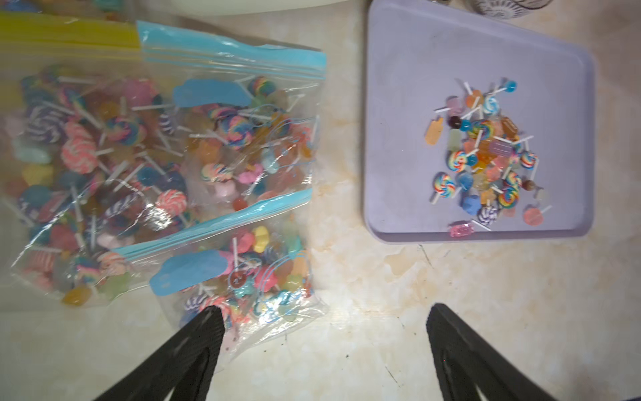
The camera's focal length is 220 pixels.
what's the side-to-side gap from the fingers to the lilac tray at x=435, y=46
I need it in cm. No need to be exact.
right 14
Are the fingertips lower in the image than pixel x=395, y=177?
yes
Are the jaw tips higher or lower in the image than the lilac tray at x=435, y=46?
lower
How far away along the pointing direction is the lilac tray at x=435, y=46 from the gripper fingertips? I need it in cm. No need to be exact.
26
